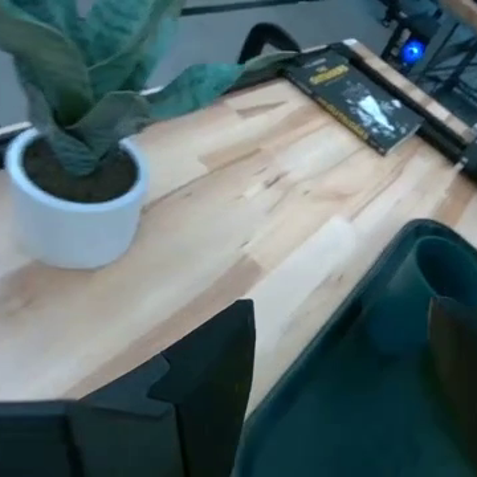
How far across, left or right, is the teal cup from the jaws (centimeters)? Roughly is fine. right 12cm
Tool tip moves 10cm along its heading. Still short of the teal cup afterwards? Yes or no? yes
